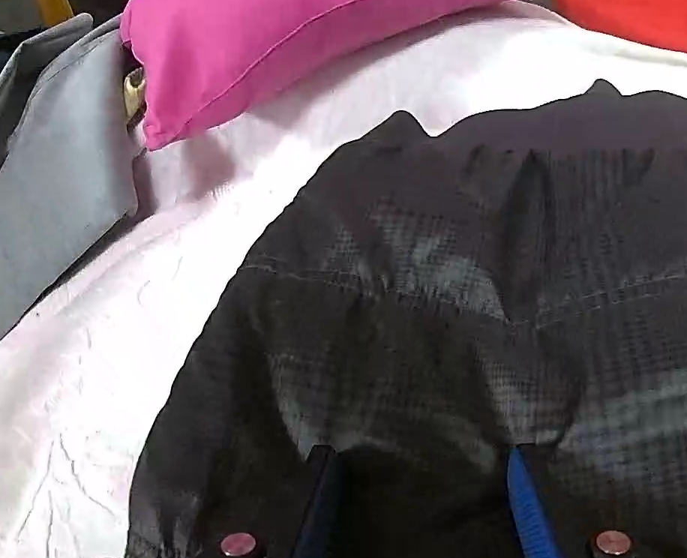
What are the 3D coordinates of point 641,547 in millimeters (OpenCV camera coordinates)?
(50, 45, 56)

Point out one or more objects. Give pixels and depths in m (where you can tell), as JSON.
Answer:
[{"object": "large black garment", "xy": [608, 312], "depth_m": 0.121}, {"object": "white bed cover", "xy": [46, 425], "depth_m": 0.245}, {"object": "grey garment", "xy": [15, 199]}, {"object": "pink pillow", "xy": [331, 11], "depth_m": 0.283}]

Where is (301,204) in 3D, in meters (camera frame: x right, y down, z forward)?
(-0.019, -0.034, 0.206)

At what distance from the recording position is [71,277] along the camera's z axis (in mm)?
366

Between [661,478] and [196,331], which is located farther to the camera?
[196,331]

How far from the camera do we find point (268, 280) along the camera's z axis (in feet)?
0.567

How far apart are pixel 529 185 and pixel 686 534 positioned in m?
0.144

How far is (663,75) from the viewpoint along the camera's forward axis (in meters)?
0.322

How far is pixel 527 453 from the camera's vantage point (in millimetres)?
96

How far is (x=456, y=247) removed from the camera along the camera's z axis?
16.1 cm

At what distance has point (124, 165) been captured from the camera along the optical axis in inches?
14.61

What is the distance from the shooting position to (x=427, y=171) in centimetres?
20.4

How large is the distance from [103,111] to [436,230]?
0.369 metres

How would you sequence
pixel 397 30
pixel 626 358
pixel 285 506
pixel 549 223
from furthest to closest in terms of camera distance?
pixel 397 30, pixel 549 223, pixel 626 358, pixel 285 506

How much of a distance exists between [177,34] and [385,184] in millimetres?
207

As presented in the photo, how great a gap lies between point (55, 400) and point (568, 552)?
30.7 cm

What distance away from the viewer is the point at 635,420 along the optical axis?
0.097 m

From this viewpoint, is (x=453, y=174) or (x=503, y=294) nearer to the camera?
(x=503, y=294)
